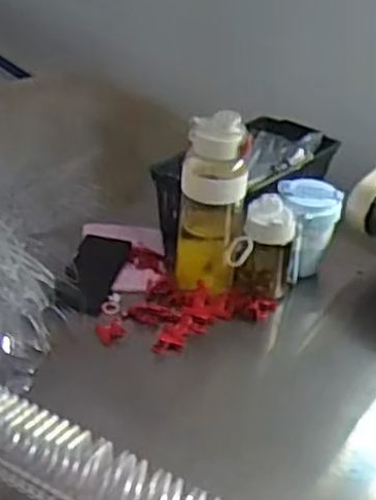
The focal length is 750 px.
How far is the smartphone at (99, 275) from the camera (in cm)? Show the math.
Edges: (119, 239), (82, 312)
Real size parallel to the image plane ~ 12.1 cm
Size in pixels = sqrt((119 - 82)**2 + (312 - 239)**2) = 82 px
Distance = focal length * real size / size in pixels = 750 * 12.1 / 82 = 110.7 cm
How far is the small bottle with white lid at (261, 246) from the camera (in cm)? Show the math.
Edges: (277, 194), (259, 296)
Real size parallel to the image plane ~ 14.9 cm
Size in pixels = sqrt((277 - 259)**2 + (296 - 194)**2) = 104 px
Distance = focal length * real size / size in pixels = 750 * 14.9 / 104 = 107.5 cm
